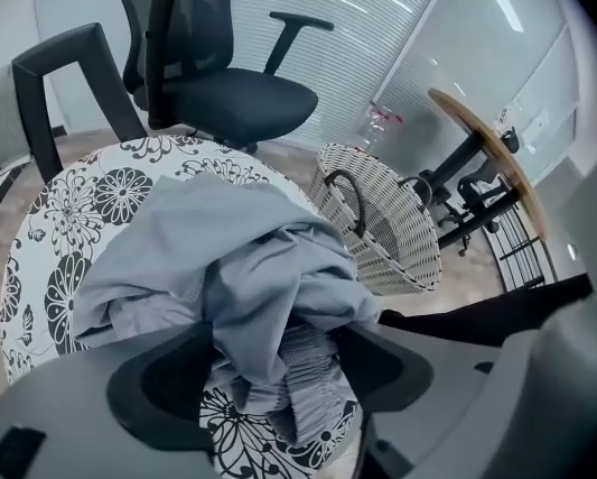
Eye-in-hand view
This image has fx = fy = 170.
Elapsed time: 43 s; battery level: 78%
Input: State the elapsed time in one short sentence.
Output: The elapsed time is 43 s.
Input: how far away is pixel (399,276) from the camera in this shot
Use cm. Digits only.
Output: 29.5
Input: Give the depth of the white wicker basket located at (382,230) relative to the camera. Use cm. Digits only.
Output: 61.4
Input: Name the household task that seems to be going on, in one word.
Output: Laundry
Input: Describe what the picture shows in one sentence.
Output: A gripper is positioned at a crumpled grey garment on a round table with a black and white floral pattern, with a woven basket and office chairs nearby.
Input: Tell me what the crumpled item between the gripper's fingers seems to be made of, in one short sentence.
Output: It seems to be made of soft woven fabric.
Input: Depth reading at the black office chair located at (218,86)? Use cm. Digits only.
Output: 31.3
